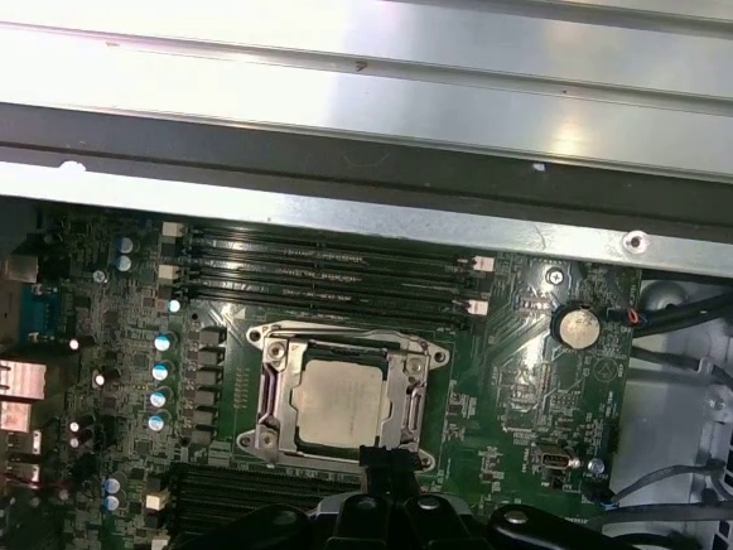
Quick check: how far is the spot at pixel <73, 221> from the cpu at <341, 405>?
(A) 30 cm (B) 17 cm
(B)
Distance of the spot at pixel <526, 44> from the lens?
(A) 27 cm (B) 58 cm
(A)
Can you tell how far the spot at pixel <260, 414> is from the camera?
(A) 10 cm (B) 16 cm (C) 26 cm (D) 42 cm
(C)
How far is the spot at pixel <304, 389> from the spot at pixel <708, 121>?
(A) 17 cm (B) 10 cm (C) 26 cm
(C)
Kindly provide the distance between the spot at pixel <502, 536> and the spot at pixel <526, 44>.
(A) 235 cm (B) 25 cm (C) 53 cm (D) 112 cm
(B)
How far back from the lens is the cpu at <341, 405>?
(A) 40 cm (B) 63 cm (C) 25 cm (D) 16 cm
(C)
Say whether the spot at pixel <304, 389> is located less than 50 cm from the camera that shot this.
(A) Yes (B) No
(A)
